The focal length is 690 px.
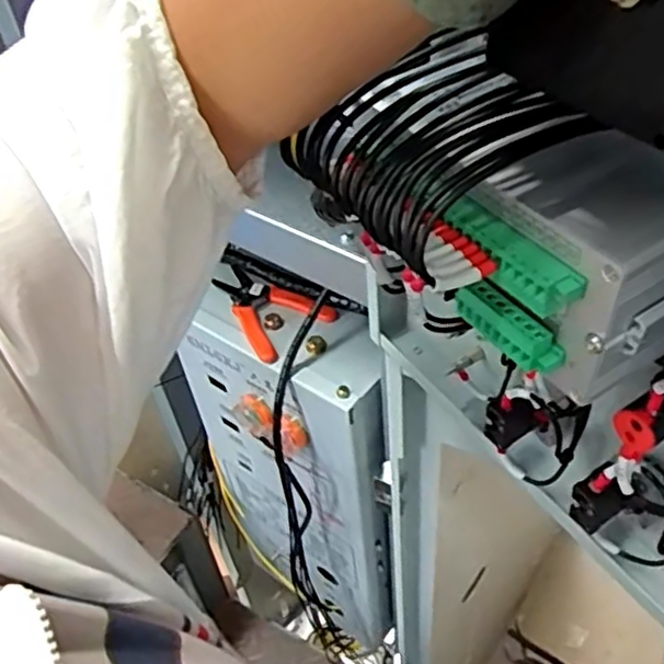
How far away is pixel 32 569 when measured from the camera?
0.226 metres

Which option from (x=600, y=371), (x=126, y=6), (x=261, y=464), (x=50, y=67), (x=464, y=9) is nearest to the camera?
(x=464, y=9)

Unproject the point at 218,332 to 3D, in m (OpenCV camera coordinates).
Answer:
(-0.121, 0.001, 0.739)

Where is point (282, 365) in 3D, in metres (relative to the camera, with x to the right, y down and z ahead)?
(-0.050, 0.033, 0.693)

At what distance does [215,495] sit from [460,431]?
2.004ft

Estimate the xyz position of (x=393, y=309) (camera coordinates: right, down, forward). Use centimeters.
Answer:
(4.7, -1.7, 52.1)

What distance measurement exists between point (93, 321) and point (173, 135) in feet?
0.227

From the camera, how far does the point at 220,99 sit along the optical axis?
21.6 cm

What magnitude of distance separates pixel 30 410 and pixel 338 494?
0.597 m

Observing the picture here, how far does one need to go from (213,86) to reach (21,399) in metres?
0.117

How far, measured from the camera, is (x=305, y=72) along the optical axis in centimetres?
20.2

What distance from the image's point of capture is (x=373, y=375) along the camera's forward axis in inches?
26.97

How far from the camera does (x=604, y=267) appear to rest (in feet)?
0.705

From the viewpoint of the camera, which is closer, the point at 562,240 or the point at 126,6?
the point at 126,6

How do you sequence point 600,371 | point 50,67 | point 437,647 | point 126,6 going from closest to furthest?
point 126,6 → point 50,67 → point 600,371 → point 437,647

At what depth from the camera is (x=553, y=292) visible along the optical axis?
0.745 feet

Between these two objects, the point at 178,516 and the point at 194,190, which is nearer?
the point at 194,190

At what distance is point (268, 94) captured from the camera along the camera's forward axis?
210 millimetres

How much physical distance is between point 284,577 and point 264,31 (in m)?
1.053

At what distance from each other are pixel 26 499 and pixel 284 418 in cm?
50.1

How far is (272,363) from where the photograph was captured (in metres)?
0.698

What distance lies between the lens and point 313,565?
0.988m

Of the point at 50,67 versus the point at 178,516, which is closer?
the point at 50,67
